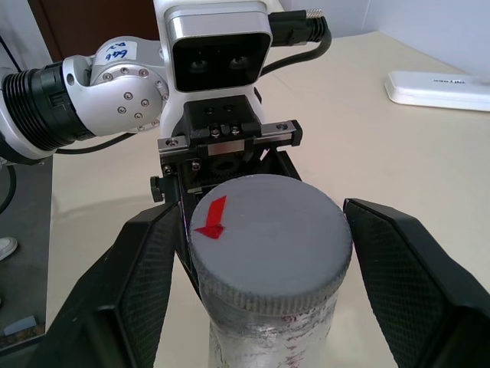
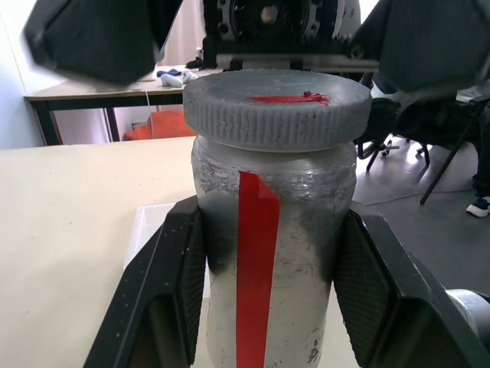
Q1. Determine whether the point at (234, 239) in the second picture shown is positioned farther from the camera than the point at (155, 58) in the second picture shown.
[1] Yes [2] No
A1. [2]

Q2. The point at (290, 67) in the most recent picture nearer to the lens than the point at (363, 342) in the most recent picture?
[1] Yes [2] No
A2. [2]

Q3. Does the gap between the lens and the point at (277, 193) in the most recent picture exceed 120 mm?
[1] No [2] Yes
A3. [1]

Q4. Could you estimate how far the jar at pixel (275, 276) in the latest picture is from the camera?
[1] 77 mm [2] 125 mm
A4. [1]

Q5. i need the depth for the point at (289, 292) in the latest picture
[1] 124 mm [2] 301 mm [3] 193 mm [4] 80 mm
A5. [4]

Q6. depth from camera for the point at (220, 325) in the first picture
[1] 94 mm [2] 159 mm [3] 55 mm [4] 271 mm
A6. [1]

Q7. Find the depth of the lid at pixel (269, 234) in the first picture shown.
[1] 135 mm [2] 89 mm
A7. [2]

